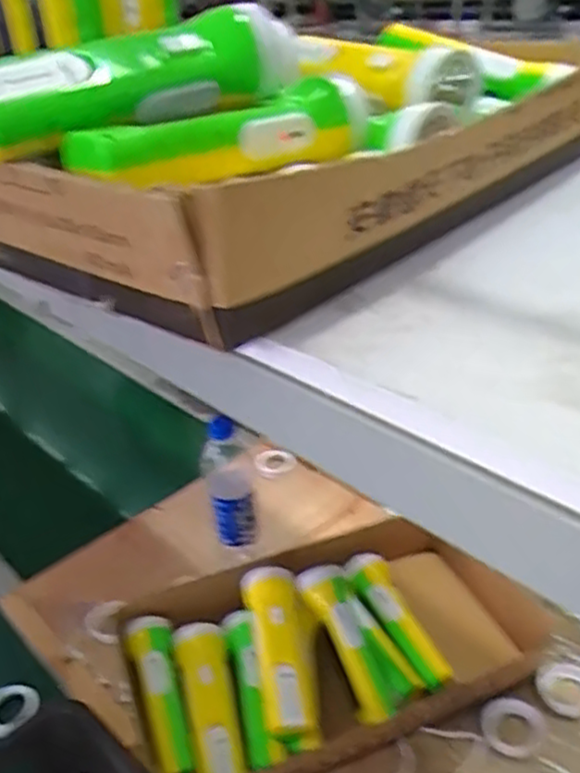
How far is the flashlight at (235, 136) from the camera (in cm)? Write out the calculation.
Opposite edges: (69, 171), (366, 100)
Actual size ≈ 15.7 cm
Size in the image = √((366 − 69)² + (171 − 100)²) = 305 px
Focal length ≈ 720 px
Distance = focal length × actual size / size in the image = 720 × 15.7 / 305 = 37.1 cm
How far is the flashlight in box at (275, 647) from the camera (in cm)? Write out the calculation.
Opposite edges: (268, 565), (302, 748)
Actual size ≈ 18.5 cm
Size in the image = √((302 − 268)² + (748 − 565)²) = 186 px
Distance = focal length × actual size / size in the image = 720 × 18.5 / 186 = 71.6 cm
